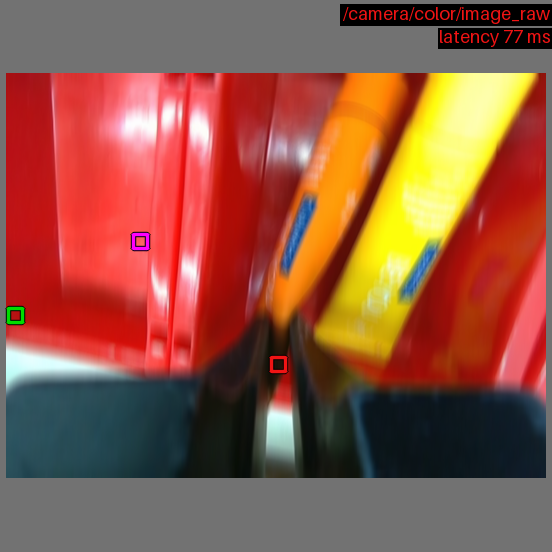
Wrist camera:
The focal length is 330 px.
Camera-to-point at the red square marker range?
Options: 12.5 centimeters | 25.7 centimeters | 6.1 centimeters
12.5 centimeters

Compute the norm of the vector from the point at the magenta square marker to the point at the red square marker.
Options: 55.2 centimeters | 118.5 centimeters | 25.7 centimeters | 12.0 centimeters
12.0 centimeters

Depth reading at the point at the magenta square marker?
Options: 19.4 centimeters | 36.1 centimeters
19.4 centimeters

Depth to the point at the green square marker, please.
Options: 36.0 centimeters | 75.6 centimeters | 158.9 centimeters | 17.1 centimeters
17.1 centimeters

